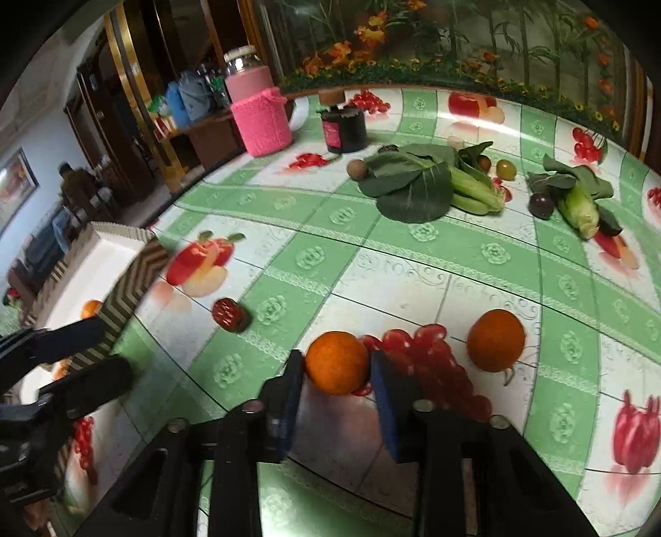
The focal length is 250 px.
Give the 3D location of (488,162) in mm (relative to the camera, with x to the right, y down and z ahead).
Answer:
(174, -147, 218)

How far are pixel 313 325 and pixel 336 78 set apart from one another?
1.222m

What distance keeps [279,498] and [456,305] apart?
14.5 centimetres

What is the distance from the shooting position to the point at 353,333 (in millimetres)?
143

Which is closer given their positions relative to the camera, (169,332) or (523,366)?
(523,366)

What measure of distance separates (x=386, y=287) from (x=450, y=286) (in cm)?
4.2

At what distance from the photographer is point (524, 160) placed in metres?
0.244

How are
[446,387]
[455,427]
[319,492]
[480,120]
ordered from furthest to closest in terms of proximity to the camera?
[480,120] > [446,387] > [319,492] > [455,427]

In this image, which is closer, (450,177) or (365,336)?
(365,336)

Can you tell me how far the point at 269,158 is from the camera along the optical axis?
1.112ft

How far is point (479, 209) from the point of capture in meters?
0.180

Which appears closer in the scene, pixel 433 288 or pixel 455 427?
pixel 455 427

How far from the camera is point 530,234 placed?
16.6cm

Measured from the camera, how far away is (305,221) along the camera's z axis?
0.216m

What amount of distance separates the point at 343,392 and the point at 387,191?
169mm

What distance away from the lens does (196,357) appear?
0.150 meters

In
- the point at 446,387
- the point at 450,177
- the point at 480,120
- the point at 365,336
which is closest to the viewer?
the point at 446,387

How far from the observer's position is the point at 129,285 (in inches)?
7.15

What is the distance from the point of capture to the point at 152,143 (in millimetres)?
1453

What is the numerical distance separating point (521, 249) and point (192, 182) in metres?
0.432

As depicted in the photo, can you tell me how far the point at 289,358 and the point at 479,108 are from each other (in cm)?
41.8

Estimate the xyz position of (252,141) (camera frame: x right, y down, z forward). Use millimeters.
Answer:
(-124, -237, 331)

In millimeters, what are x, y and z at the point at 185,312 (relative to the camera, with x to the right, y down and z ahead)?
(-115, 14, 177)
